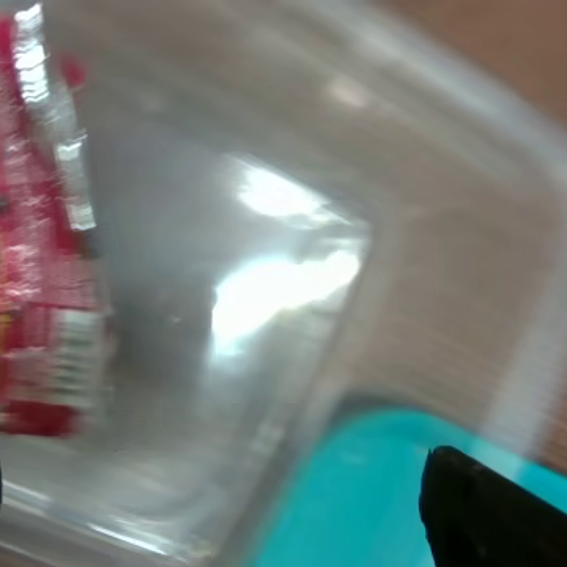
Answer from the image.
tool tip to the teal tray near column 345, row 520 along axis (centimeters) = 8.6
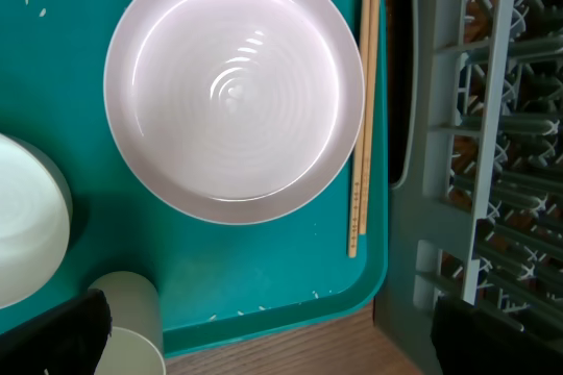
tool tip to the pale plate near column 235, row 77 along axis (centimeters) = 19.3
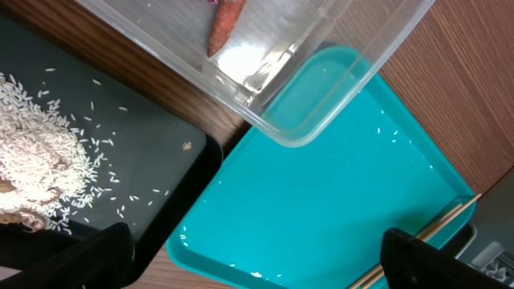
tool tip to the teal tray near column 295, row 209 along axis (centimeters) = 19.1
